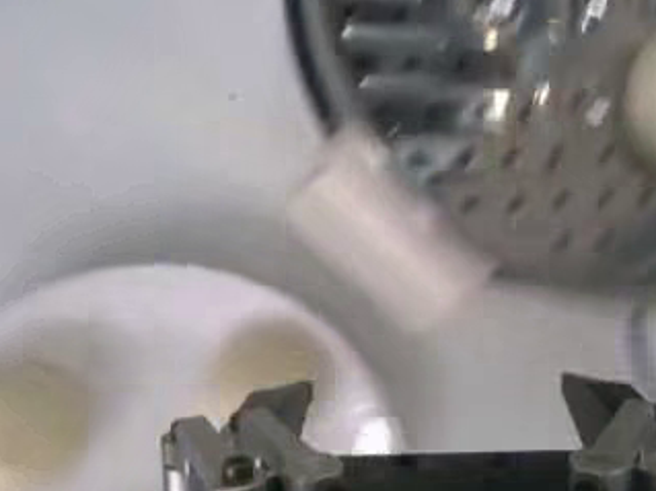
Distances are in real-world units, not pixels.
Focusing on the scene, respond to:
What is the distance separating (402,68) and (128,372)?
0.269 meters

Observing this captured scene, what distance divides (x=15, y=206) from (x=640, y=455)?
40.8 cm

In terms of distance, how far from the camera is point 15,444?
45.1 centimetres

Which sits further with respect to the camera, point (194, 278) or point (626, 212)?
point (194, 278)

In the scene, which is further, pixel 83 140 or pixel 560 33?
pixel 83 140

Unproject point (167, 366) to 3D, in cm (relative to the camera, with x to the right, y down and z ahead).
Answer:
(-10.3, 7.9, 46.0)

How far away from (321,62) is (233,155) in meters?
0.156

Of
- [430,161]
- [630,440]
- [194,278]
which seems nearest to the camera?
[630,440]

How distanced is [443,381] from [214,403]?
0.521 feet

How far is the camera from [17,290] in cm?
45.5

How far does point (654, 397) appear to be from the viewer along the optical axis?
501 millimetres

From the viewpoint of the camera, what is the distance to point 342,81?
1.048 feet

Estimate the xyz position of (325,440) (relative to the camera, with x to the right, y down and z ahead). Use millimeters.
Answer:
(0, 135, 474)

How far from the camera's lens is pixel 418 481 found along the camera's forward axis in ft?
0.517

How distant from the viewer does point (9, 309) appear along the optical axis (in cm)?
45.1

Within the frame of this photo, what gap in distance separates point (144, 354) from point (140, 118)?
0.500 ft

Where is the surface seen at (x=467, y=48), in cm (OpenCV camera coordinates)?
(7.0, -9.8, 33.1)

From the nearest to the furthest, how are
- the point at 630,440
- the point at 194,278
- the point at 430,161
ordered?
the point at 630,440, the point at 430,161, the point at 194,278

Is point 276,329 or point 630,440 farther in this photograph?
point 276,329

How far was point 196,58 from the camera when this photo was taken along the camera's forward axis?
45.8 cm

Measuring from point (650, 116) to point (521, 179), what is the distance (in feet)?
0.247

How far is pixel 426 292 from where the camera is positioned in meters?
0.281

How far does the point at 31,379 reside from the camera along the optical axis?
44.8 centimetres
